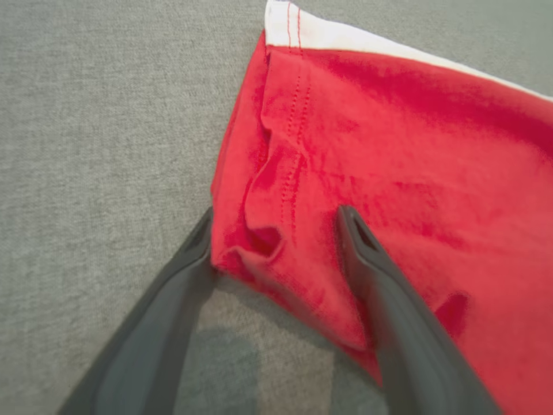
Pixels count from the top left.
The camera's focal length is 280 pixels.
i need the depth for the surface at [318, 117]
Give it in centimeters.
12.4 cm
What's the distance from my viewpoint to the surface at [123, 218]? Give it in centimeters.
9.2 cm
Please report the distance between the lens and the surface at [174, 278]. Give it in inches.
2.9 in
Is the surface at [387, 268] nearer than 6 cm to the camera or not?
No
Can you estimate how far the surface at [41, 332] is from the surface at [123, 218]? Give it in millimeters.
38 mm
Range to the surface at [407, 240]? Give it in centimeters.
10.8 cm
